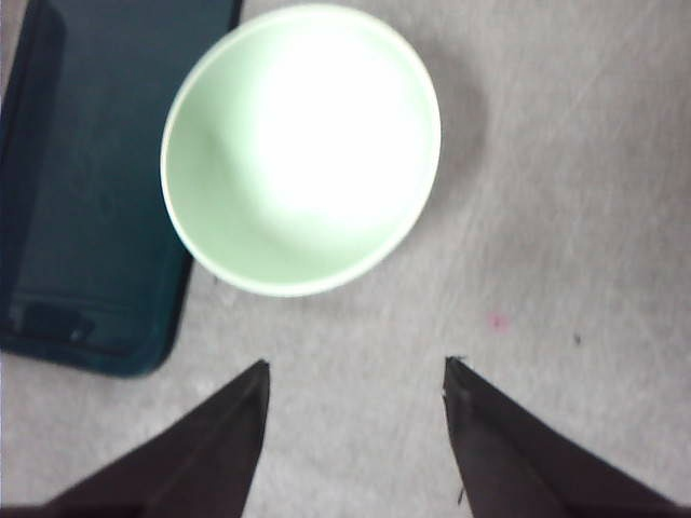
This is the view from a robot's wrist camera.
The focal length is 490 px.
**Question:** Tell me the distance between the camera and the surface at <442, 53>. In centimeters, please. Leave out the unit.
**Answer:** 27.6

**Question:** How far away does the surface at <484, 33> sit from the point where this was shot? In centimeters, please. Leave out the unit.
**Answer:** 27.1

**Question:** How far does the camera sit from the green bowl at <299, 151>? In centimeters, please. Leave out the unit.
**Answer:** 28.8

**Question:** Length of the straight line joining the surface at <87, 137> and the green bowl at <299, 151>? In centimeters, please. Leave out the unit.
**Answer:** 14.3

